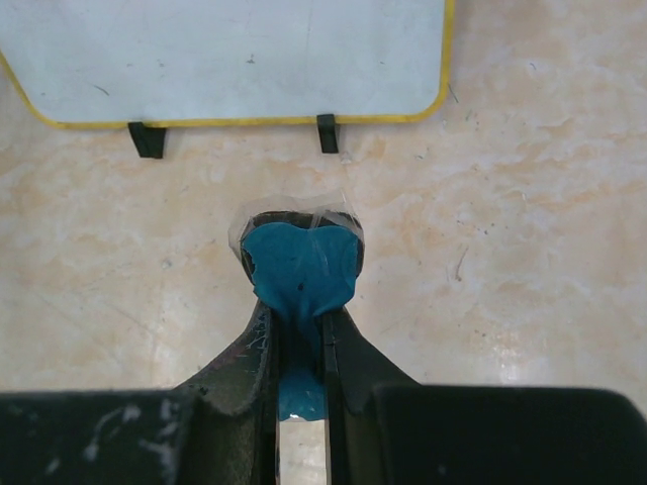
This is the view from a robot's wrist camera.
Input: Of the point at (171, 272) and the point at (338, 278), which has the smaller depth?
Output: the point at (338, 278)
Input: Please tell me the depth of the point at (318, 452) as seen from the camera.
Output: roughly 0.318 meters
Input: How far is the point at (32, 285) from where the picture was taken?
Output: roughly 0.379 meters
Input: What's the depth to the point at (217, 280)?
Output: roughly 0.354 meters
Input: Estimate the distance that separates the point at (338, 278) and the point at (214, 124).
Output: roughly 0.265 meters
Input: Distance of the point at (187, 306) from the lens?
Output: roughly 0.354 meters
